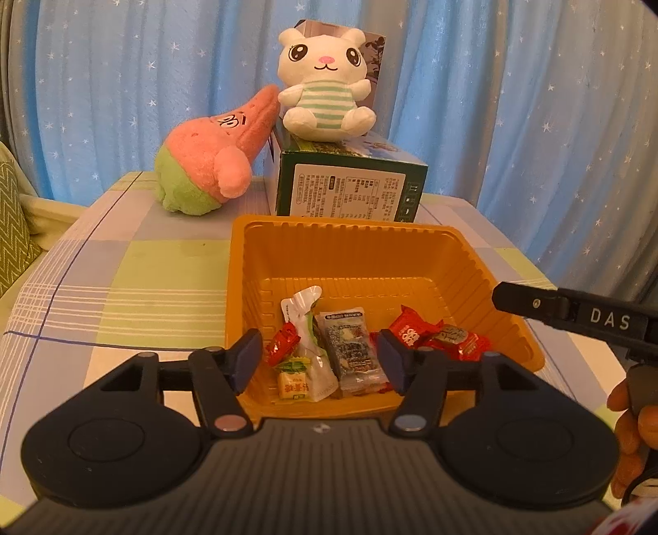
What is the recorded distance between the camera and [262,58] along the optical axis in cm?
60.0

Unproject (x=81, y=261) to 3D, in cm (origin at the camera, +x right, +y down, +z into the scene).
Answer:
(-30.8, 0.1, 30.7)

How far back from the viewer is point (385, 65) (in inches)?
20.76

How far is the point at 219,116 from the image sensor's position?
443 mm

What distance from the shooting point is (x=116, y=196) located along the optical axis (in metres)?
0.450

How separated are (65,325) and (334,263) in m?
0.311

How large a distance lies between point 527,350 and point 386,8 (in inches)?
25.06

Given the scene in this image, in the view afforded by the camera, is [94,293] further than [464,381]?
Yes

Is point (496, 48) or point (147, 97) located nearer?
point (496, 48)

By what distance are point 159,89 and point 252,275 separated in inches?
25.47

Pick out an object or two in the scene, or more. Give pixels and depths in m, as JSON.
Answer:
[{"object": "dark blue packet", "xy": [352, 350], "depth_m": 0.257}, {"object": "green carton", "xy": [350, 185], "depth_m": 0.390}, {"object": "orange plastic tray", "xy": [472, 263], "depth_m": 0.325}, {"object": "white rabbit plush", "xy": [324, 82], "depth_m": 0.346}]

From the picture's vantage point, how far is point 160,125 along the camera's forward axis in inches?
26.37

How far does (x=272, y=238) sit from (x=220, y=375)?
0.810 feet

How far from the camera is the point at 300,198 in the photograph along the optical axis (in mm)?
386

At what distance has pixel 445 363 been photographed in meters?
0.089

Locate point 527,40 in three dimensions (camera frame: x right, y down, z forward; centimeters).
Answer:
(51.0, -54.3, 48.0)

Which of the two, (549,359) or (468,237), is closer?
(549,359)

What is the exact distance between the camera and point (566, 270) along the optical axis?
0.863 metres
